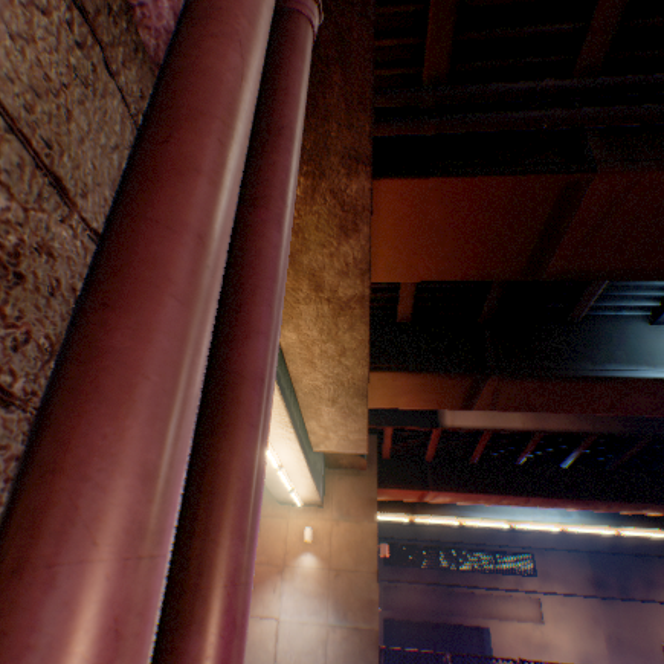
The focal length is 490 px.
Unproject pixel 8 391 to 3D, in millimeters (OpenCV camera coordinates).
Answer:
(-555, 101, 799)

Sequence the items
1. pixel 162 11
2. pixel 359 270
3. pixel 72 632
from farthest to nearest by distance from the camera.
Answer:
pixel 359 270 > pixel 162 11 > pixel 72 632

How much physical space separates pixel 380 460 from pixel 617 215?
16094mm

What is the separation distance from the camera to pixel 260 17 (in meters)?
1.08

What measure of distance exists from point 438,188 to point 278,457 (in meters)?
7.64

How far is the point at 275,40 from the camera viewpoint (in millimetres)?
1871

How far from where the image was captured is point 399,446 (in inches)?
800

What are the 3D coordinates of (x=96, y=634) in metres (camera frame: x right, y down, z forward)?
(-0.24, 0.30, 0.48)

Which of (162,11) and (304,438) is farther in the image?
(304,438)

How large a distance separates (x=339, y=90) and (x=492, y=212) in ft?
9.59

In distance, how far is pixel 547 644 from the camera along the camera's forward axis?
116 feet

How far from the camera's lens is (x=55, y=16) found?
2.99 feet

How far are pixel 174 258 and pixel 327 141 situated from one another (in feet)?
13.7

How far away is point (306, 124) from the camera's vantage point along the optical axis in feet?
14.5

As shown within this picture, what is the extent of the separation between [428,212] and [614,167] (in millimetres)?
2073

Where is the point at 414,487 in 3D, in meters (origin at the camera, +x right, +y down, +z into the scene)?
(3.27, 6.32, 20.19)

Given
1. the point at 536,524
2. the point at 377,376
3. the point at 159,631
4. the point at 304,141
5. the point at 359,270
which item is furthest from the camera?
the point at 536,524

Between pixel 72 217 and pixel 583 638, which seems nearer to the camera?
pixel 72 217

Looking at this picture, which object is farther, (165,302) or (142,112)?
(142,112)

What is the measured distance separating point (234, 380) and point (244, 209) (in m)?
0.56

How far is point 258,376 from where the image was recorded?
1.20 m

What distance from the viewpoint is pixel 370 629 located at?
14814 millimetres

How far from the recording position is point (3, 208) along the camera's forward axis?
0.78 metres
